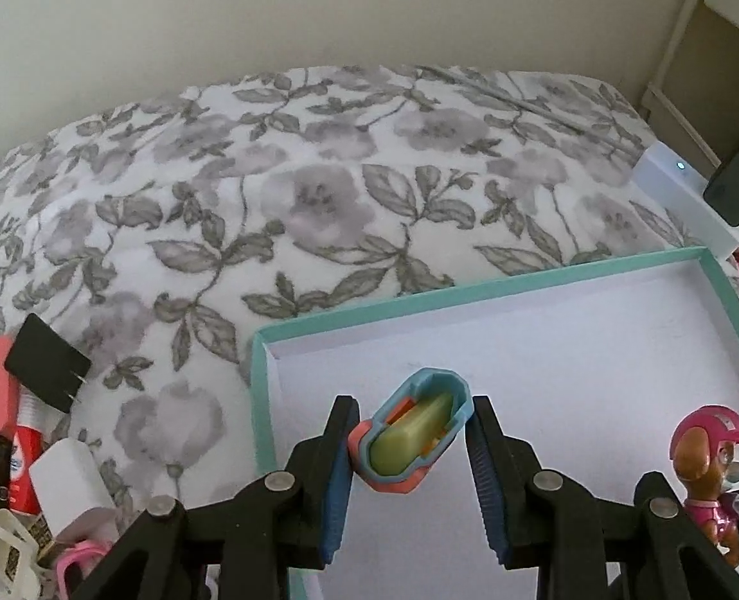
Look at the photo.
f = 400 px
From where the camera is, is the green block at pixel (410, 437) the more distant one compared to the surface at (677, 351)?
No
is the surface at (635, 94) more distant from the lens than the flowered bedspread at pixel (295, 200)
Yes
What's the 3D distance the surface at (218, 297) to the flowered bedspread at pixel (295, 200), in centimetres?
Roughly 7.8 cm
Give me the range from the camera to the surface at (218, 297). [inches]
Roughly 8.2 in
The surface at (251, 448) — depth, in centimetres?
Roughly 16.9 cm
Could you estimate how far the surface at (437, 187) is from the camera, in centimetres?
Roughly 24.2 cm
